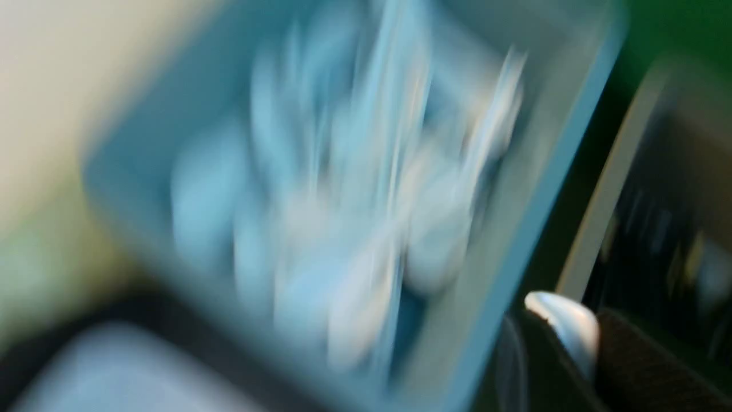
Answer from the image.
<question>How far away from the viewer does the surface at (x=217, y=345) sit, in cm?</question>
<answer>About 30.8 centimeters.</answer>
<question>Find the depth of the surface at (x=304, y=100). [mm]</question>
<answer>About 333 millimeters.</answer>
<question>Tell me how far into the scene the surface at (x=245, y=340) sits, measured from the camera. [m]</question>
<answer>About 0.313 meters.</answer>
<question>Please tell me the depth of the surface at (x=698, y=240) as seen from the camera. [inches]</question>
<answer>About 15.7 inches.</answer>
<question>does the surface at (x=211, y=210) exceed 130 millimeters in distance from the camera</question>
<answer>Yes.</answer>
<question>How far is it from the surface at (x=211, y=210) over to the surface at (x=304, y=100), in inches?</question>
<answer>About 3.6 inches.</answer>
